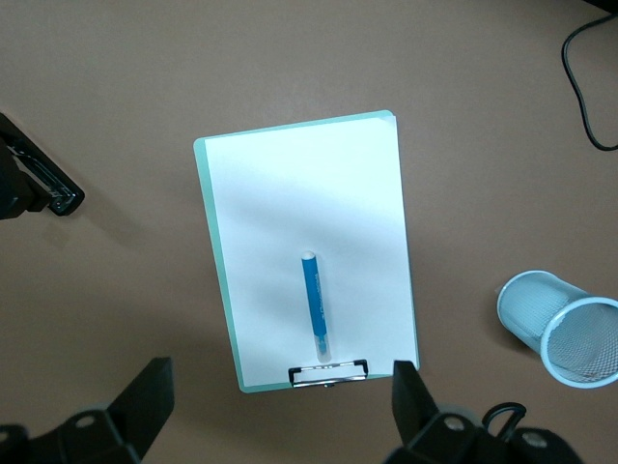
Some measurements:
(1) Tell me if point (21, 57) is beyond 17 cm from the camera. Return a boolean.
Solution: true
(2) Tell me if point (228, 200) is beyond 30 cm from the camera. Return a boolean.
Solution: true
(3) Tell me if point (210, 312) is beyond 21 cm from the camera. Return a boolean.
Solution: true
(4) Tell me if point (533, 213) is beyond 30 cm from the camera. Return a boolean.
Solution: true
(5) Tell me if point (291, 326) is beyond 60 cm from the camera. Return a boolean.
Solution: false
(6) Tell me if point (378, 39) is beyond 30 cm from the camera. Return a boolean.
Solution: true
